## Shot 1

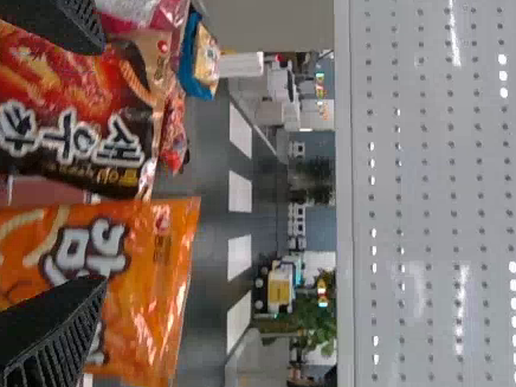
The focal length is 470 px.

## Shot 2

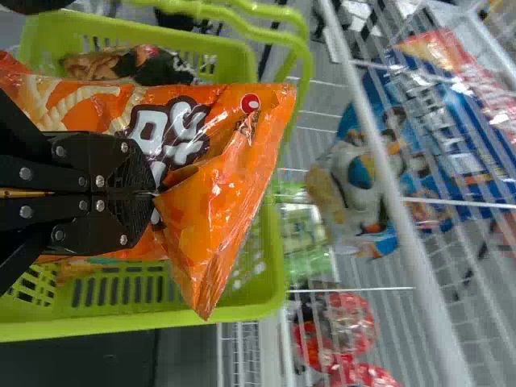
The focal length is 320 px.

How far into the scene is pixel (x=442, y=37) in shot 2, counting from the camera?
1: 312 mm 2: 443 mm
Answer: 2
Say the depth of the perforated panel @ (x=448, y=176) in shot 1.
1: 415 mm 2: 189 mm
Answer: 1
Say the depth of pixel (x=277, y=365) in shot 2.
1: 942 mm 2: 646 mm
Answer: 2
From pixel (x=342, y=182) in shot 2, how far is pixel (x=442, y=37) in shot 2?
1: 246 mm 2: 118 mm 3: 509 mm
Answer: 1
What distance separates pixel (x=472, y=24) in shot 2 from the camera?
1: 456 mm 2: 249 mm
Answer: 1
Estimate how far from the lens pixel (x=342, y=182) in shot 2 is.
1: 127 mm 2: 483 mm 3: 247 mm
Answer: 2
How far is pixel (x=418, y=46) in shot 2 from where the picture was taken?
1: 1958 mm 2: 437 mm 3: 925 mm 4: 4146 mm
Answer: 2
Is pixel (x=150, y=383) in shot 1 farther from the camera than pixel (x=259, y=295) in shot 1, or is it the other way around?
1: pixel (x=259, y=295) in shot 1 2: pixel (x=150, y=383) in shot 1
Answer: 1
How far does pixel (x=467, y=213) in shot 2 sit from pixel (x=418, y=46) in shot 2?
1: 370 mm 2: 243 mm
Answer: 2
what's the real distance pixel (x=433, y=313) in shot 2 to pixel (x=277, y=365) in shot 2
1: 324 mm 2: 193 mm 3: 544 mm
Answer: 3
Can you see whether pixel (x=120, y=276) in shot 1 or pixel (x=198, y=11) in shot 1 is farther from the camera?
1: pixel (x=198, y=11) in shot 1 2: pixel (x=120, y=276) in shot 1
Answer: 1
